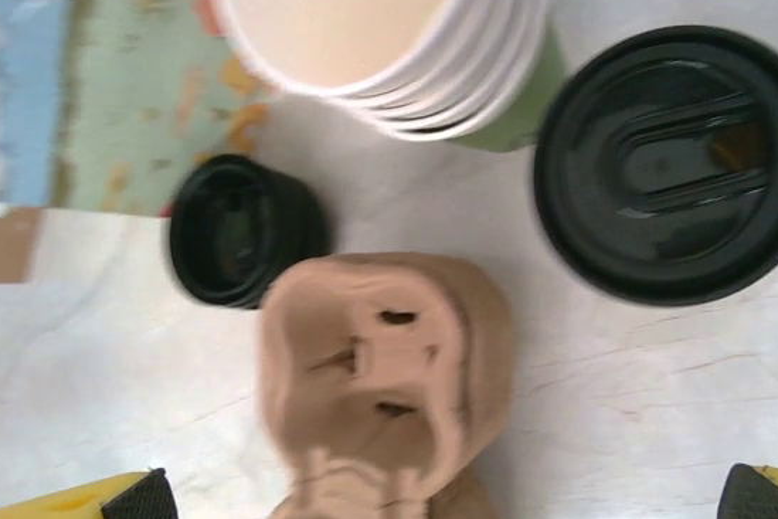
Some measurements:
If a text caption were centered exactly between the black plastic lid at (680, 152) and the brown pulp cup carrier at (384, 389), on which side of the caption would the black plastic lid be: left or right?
Right.
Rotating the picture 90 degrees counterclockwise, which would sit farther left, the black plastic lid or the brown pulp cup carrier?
The black plastic lid.
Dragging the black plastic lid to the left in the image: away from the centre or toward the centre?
Toward the centre.
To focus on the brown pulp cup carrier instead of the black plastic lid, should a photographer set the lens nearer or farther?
Farther.
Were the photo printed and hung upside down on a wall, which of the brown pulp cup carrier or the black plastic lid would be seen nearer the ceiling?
The brown pulp cup carrier.
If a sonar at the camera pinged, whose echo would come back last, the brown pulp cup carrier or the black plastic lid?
The brown pulp cup carrier.
